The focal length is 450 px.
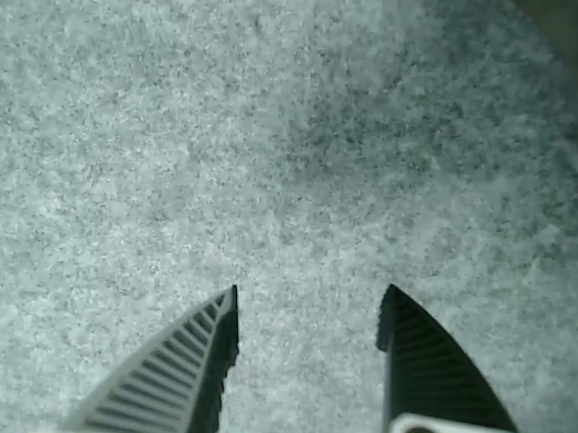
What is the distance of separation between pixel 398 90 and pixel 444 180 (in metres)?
0.04

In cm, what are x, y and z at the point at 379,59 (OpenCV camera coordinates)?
(3.1, -5.3, 15.4)

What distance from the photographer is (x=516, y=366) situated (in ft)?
0.64

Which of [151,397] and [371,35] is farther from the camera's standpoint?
[371,35]

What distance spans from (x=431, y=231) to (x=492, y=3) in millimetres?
79

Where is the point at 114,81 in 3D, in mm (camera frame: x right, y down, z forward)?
(-60, -46, 152)

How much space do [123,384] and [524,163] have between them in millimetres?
150

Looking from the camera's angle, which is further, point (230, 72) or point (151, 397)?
point (230, 72)

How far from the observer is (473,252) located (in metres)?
0.18

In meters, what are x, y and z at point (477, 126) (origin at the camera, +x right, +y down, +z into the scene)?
(0.066, -0.031, 0.161)

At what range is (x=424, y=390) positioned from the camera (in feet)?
0.28

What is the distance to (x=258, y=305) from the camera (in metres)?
0.18

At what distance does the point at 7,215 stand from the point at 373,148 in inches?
5.42

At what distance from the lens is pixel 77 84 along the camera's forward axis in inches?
5.90

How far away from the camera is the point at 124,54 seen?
0.15 meters

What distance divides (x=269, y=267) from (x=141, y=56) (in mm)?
89

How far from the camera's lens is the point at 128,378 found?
0.09 m

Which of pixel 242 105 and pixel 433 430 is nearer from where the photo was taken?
pixel 433 430

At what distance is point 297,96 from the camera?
0.16 metres

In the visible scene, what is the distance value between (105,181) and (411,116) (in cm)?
11.2

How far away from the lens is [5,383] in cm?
19.3
